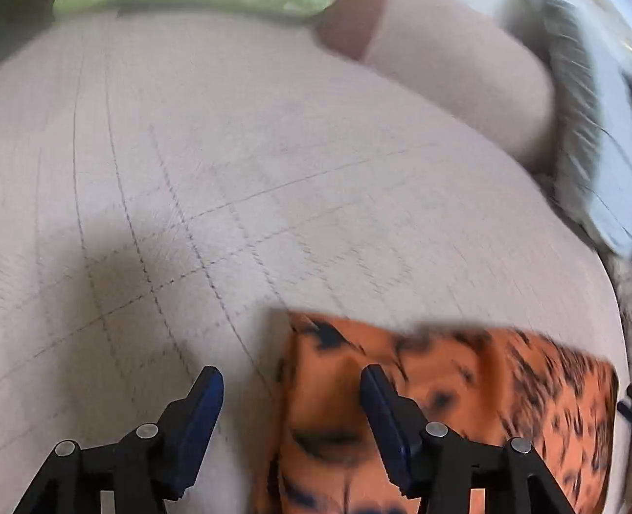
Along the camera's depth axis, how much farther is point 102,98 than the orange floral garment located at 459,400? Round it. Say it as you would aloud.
seven centimetres
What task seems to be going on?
The gripper seems to be handling or arranging a piece of patterned cloth, though the exact task isn't clear.
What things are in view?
An orange cloth with dark patterns, a pale quilted surface, some blurry cushion-like items at the back, and black gripper fingers are in view.
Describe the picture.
Black gripper fingers are seen over a pale, stitched surface like a bed, with an orange dark-patterned cloth in front and blurry soft items behind.
